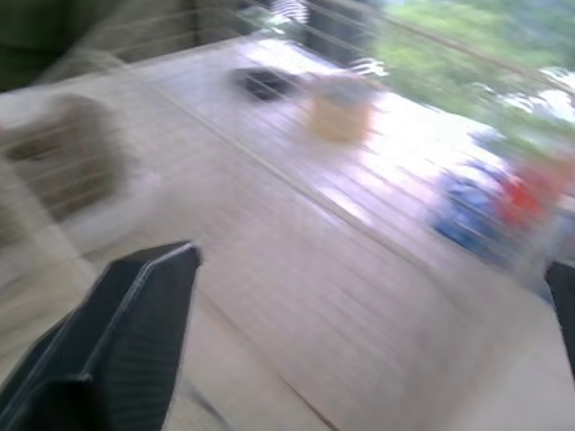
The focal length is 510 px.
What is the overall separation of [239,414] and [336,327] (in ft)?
0.292

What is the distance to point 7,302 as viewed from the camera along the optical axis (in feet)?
1.213

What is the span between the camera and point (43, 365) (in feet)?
0.207

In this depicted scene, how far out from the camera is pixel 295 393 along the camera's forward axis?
1.026 feet

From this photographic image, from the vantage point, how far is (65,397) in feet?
0.202

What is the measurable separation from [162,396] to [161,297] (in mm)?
16

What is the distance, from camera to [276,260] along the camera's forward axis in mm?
401

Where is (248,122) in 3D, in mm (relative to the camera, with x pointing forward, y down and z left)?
(577, -102, 42)

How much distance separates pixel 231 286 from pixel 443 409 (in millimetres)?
173

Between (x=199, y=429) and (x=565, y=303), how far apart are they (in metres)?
0.255

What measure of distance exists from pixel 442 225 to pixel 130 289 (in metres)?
0.357

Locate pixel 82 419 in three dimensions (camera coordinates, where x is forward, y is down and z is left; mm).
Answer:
(63, 25, 25)

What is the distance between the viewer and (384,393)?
0.309 metres

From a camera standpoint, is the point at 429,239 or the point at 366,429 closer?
the point at 366,429

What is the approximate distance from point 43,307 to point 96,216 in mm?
73

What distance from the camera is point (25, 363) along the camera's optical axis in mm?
65

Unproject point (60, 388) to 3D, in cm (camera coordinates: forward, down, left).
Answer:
(6.1, 2.1, 2.7)

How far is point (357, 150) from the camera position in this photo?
532mm

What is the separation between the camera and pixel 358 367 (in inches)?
12.76
